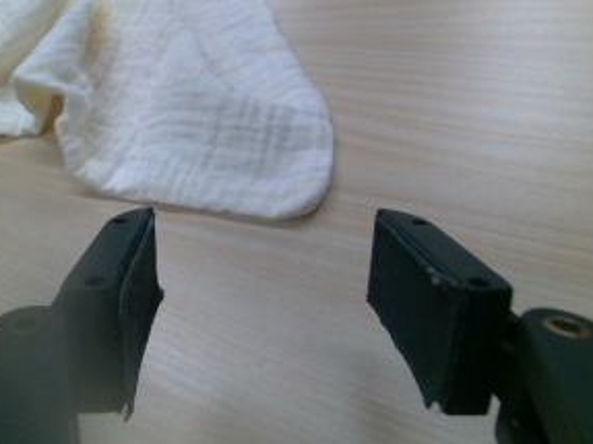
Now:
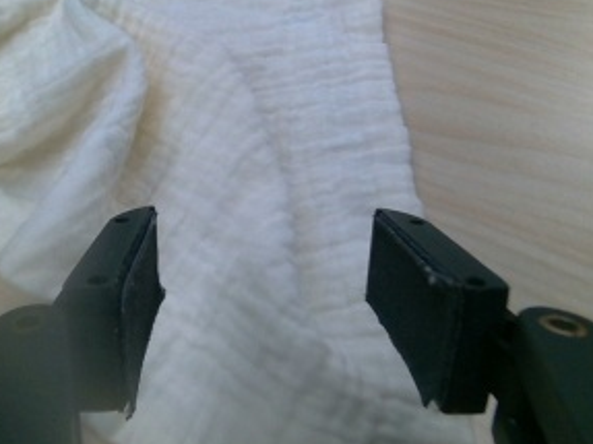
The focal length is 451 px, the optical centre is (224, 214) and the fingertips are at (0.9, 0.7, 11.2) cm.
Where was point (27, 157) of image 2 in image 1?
[8, 76]
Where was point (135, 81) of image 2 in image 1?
out of view
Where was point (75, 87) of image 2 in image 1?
[41, 12]
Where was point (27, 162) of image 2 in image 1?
[8, 81]
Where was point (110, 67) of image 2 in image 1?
out of view
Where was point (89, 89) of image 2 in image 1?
[52, 14]
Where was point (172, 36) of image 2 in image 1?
out of view
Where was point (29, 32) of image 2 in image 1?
out of view
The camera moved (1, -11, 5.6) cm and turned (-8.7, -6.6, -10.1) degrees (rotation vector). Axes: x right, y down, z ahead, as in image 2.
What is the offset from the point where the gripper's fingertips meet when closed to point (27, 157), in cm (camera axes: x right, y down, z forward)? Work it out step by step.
Match in image 1: (8, 76)
Lens distortion: small
Without the rotation = (8, 76) rotated by (8.7, 6.6, 10.1) degrees = (90, -28)
Disparity in y = -28 - 157 = -185 px
Pixels from centre = -28 - 214 = -242 px
Depth = (focal length × move down - pixels from centre × move ahead) / disparity = (451 × (-11) - (-242) × 5.6) / (-185) = (-4961 - (-1355.2)) / (-185) = -3605.8 / (-185) = 19.5 cm
Right of the camera = (x - centre x) × depth / focal length = (27 - 224) × 19.5 / 451 = -8.5 cm
Down from the camera = (y - centre y) × depth / focal length = (157 - 214) × 19.5 / 451 = -2.5 cm
From the fingertips = (right, down, depth) - fingertips = (-8.5, -2.5, 19.5) - (0.9, 0.7, 11.2) = (-9.4, -3.2, 8.3) cm
Would the fingertips close on that exact spot? no
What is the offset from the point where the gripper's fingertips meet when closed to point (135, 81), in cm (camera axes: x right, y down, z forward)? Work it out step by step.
Match in image 1: out of view, so can't triangulate
Depth ≈ 17.6 cm
Right of the camera = (x - centre x) × depth / focal length = (135 - 224) × 17.6 / 451 = -3.5 cm
Down from the camera = (y - centre y) × depth / focal length = (81 - 214) × 17.6 / 451 = -5.2 cm
From the fingertips = (right, down, depth) - fingertips = (-3.5, -5.2, 17.6) - (0.9, 0.7, 11.2) = (-4.4, -5.9, 6.4) cm
Would the fingertips close on that exact spot? no
